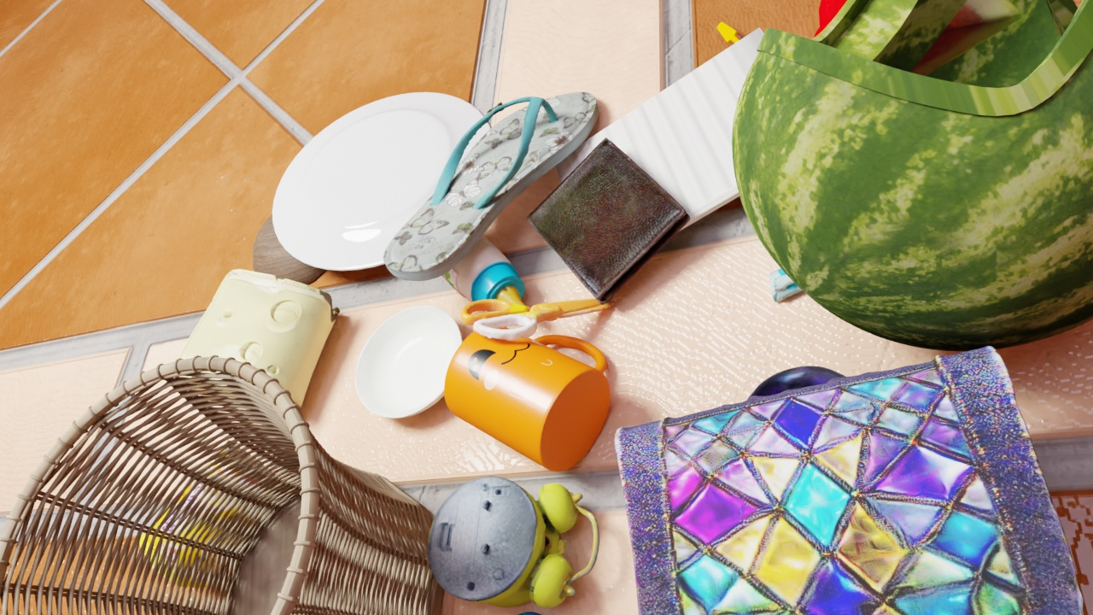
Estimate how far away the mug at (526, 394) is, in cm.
58.4
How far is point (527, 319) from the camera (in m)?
0.59
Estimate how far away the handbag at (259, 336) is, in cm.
71.8
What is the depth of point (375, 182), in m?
0.79
